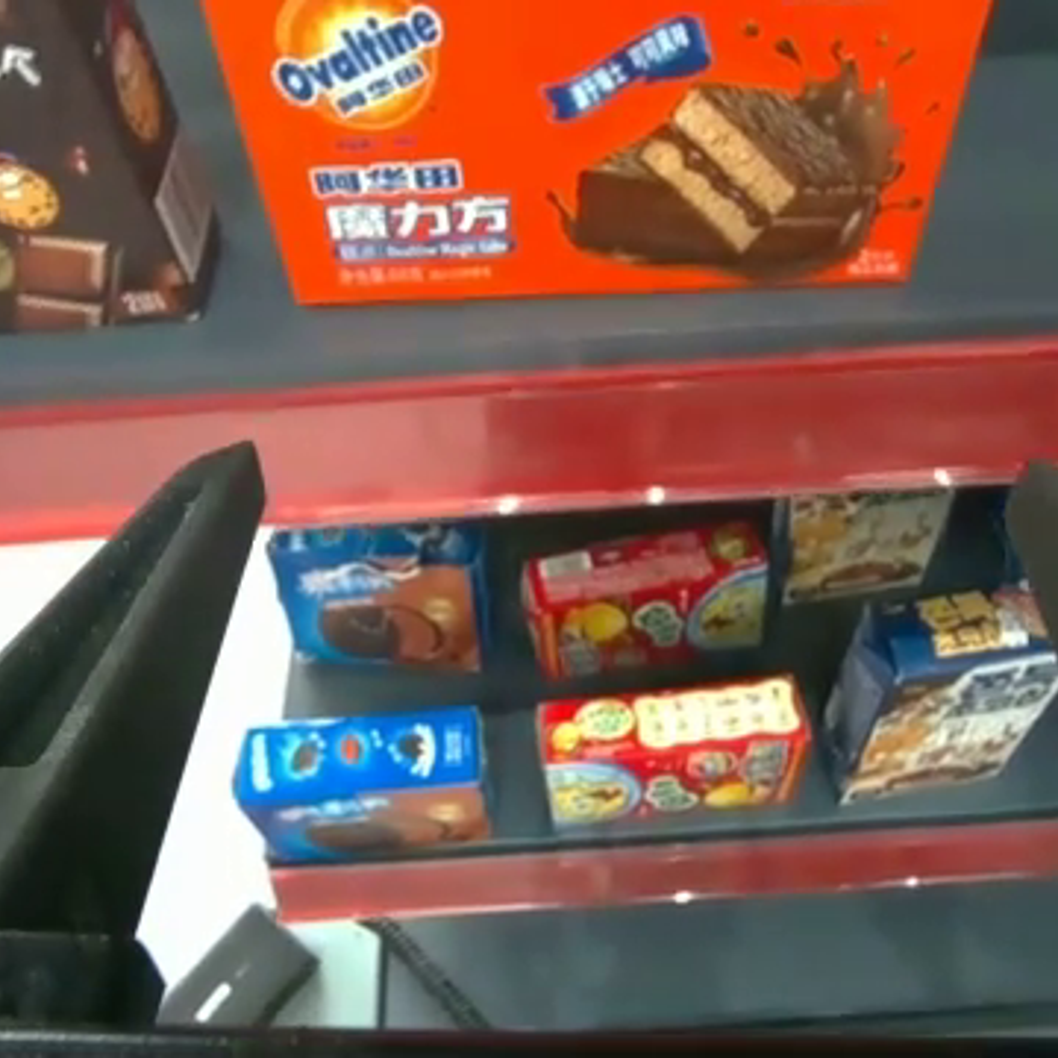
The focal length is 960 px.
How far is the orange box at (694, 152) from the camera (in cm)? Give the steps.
True span ≈ 17.0 cm
Edges: (251, 152), (944, 152)
Span in pixels = 944 - 251 = 693 px
Depth = focal length · true span / span in pixels = 960 · 17.0 / 693 = 23.5 cm
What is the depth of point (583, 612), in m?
0.608
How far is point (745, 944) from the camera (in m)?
0.901
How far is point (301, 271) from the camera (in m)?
0.261
